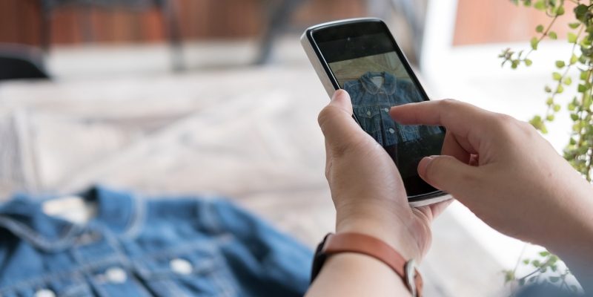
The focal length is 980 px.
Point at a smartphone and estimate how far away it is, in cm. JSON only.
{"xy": [376, 92], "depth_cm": 62.3}
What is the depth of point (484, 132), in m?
0.55
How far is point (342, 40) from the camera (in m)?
0.64
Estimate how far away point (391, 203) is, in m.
0.56
